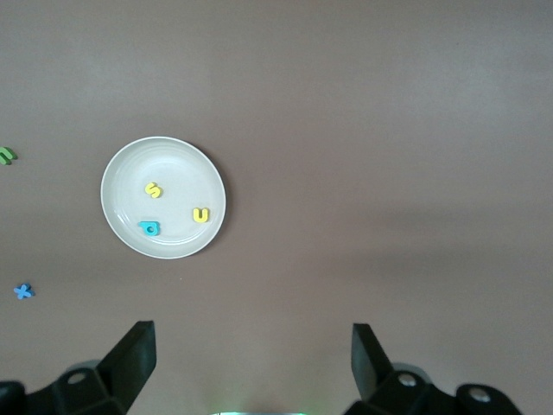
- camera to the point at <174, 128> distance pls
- About 52.8 centimeters.
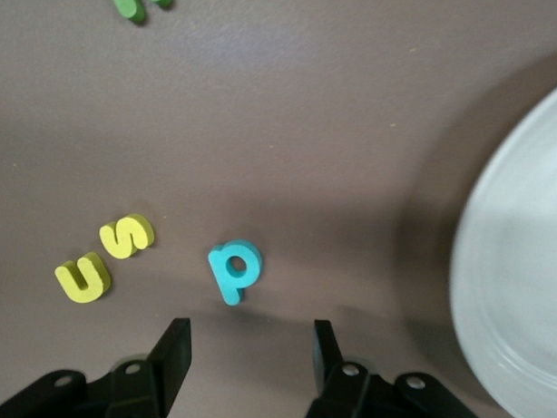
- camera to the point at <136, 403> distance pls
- About 9.3 centimeters.
